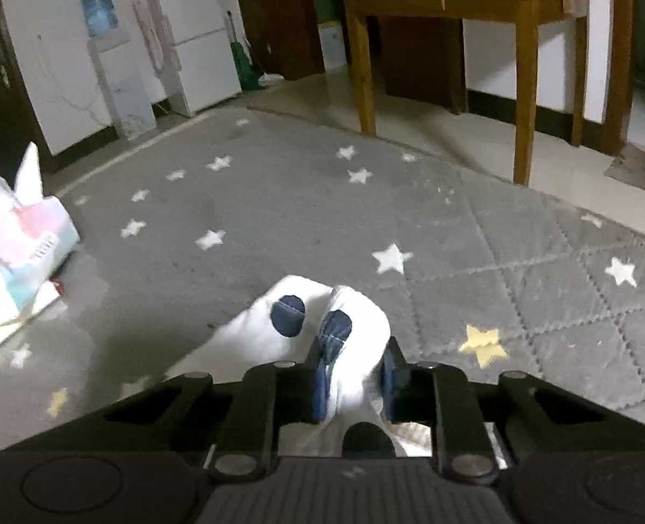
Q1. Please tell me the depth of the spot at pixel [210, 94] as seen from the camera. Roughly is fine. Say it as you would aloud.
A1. two hundred ninety centimetres

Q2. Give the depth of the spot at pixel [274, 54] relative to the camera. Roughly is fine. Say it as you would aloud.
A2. three hundred seventeen centimetres

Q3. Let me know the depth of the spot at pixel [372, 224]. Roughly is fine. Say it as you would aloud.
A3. twenty-eight centimetres

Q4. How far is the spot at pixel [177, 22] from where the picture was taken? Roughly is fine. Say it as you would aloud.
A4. two hundred forty-eight centimetres

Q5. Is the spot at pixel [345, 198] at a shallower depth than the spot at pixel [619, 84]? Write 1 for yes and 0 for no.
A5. 1

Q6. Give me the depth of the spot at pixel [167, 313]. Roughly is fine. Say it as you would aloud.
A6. twenty-five centimetres

